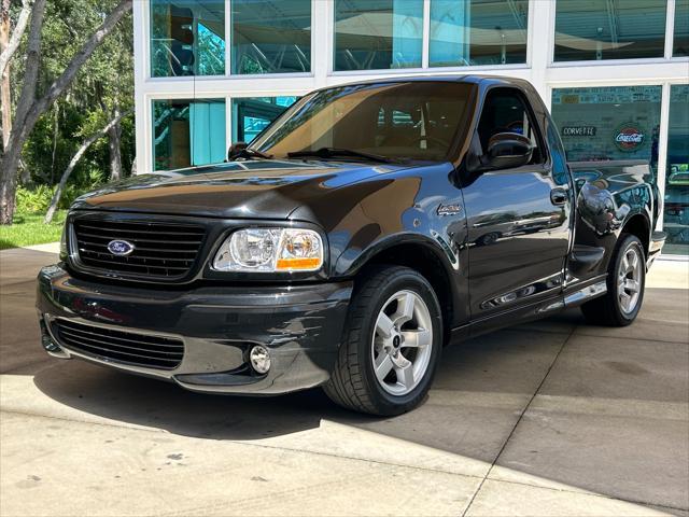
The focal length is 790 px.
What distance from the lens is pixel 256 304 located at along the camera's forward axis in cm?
346

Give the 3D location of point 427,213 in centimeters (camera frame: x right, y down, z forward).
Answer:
(43, -23, 409)

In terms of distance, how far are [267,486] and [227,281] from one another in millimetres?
917

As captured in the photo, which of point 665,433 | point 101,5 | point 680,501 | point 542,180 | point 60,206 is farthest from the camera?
point 101,5

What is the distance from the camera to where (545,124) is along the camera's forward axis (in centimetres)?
542

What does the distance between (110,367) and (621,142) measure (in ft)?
30.5

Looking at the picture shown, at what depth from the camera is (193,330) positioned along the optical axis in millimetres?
3516

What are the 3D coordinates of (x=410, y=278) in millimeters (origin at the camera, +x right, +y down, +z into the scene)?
(338, 102, 4020)

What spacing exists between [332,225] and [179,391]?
5.21 ft

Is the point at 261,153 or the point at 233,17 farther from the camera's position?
the point at 233,17

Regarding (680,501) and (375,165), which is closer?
(680,501)

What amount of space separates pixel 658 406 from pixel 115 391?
10.2ft

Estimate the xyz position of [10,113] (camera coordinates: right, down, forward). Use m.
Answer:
(-11.97, -5.18, 28.17)

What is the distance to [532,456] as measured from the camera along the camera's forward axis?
143 inches

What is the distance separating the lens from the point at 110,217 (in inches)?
154

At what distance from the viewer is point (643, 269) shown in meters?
6.74

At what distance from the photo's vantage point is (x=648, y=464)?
3.56 meters

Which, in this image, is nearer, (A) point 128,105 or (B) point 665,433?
(B) point 665,433

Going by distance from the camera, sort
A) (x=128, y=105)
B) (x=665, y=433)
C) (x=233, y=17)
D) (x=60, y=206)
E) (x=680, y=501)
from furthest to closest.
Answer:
1. (x=128, y=105)
2. (x=60, y=206)
3. (x=233, y=17)
4. (x=665, y=433)
5. (x=680, y=501)

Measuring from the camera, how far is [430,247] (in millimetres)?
4117

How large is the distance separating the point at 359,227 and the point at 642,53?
873 centimetres

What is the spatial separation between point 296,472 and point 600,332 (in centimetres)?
376

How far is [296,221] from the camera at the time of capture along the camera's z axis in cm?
357
